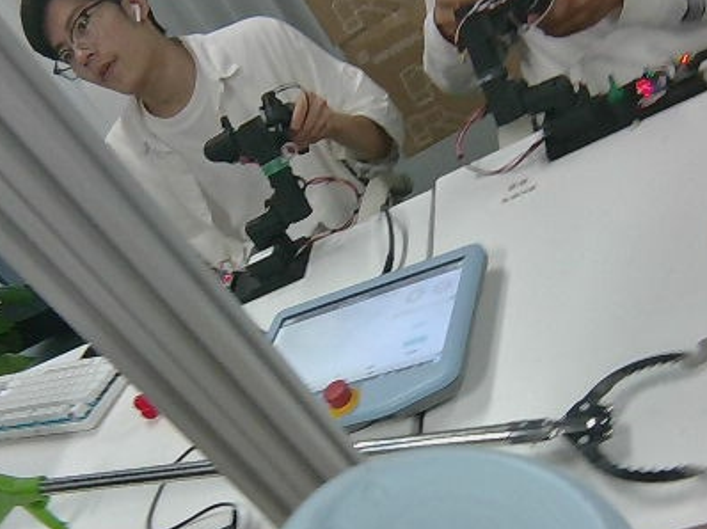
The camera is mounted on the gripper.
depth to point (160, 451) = 970 mm
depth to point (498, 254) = 940 mm
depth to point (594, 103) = 1001 mm
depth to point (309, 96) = 1224 mm
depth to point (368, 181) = 1414 mm
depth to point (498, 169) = 1092 mm
